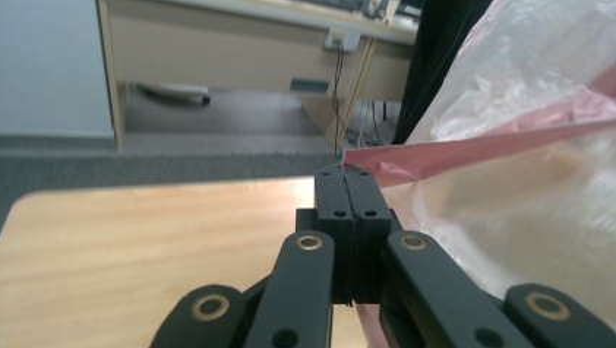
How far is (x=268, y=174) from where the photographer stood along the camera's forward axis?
1.554 meters

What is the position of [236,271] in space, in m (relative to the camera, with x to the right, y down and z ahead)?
(-0.088, 0.119, 0.388)

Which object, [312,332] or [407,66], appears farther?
[407,66]

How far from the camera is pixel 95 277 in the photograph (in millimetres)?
339

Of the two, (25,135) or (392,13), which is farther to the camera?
(392,13)

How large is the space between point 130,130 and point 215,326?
1764mm

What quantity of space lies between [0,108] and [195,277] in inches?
52.65

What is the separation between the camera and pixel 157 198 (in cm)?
45.4

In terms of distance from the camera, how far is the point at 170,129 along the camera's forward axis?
1666 millimetres

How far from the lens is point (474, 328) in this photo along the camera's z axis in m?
0.049

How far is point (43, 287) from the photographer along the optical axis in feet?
1.042

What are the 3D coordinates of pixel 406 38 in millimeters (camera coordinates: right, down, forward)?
(504, -697, 1629)

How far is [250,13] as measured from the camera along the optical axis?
130.3 cm

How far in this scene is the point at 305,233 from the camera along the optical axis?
0.249ft

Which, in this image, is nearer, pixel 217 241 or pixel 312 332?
pixel 312 332

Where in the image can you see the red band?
[467,149]

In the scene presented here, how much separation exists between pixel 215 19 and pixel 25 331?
49.55 inches

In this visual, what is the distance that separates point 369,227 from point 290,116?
208.8cm
